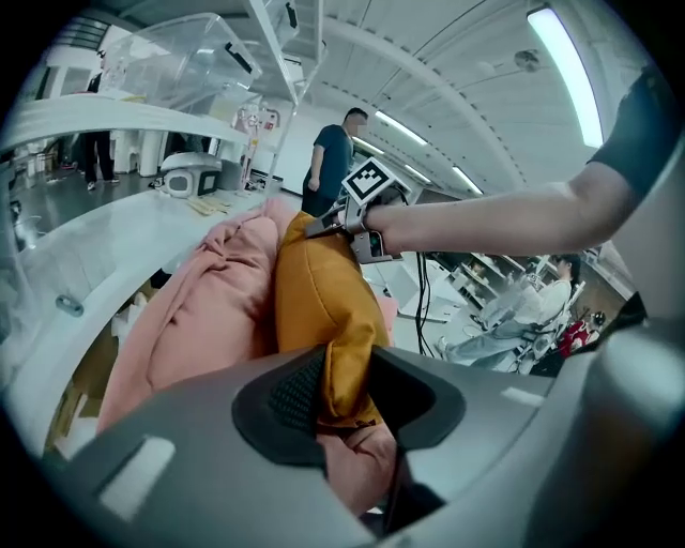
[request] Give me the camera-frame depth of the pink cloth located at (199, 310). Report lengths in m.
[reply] 0.12 metres
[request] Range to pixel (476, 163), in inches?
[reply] 107 inches
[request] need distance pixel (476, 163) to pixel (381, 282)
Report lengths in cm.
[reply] 365 centimetres
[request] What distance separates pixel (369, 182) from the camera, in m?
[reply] 0.22 metres
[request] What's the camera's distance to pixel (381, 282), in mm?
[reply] 2297 millimetres
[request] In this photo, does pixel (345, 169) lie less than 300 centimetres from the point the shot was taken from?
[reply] yes
